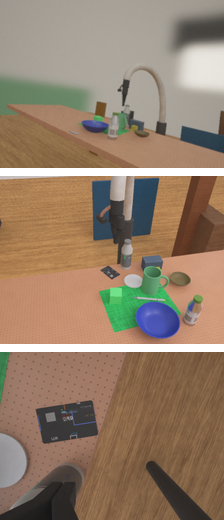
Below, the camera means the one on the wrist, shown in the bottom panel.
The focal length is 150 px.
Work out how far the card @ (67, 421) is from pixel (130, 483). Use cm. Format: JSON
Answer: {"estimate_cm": 105.5}
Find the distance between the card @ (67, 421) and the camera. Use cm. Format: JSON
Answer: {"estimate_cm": 23.7}
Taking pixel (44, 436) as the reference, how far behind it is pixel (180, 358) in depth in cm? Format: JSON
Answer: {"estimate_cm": 85.0}
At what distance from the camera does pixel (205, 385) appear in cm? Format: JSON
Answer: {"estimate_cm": 110.9}
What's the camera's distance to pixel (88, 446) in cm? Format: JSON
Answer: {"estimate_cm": 24.2}
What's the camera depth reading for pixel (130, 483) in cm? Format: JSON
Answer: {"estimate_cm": 119.5}
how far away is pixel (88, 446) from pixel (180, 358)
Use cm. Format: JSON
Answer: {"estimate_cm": 115.0}
